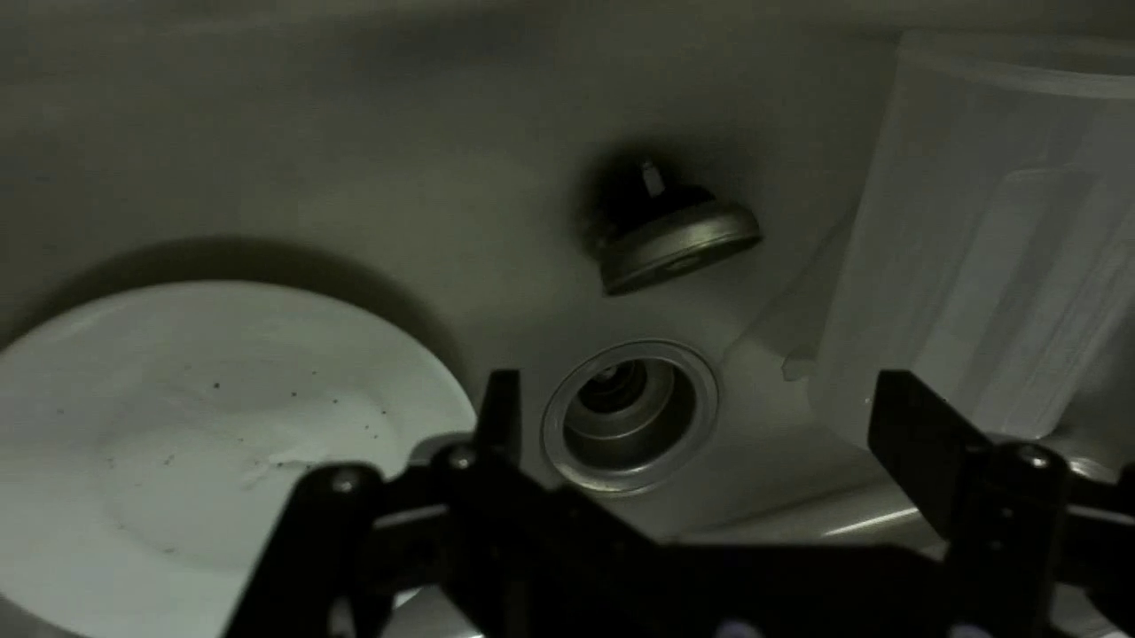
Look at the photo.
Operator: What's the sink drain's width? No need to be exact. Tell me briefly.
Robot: Approximately 4 in.
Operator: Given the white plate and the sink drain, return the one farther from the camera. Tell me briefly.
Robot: It's the sink drain.
